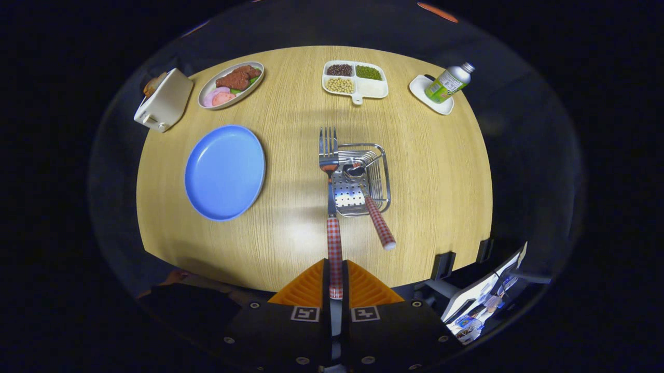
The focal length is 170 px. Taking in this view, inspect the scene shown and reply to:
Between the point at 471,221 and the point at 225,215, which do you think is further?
the point at 471,221

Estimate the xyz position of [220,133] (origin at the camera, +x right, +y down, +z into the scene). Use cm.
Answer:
(-24.5, -14.5, 27.5)

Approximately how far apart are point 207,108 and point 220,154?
6.24 inches

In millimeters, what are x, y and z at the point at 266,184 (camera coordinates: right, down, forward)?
(-130, -18, 297)

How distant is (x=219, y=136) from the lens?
0.279 meters

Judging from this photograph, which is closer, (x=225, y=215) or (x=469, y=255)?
(x=225, y=215)

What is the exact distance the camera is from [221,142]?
286 mm

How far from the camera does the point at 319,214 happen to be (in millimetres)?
300

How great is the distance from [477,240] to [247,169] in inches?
22.40

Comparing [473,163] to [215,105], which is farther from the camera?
[473,163]

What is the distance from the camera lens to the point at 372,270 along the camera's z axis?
29.8cm

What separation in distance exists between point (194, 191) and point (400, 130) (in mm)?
471

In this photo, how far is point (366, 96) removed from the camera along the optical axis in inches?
11.80

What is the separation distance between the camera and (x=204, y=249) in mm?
281

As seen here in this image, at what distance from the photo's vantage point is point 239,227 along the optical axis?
291 millimetres

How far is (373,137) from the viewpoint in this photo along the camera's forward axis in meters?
0.311

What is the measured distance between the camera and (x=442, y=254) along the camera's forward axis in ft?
0.979

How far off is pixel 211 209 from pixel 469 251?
61.1 cm

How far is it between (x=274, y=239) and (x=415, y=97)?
19.06 inches

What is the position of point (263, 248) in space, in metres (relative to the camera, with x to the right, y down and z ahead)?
(-0.141, 0.122, 0.292)

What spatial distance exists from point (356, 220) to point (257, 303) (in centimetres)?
25.2
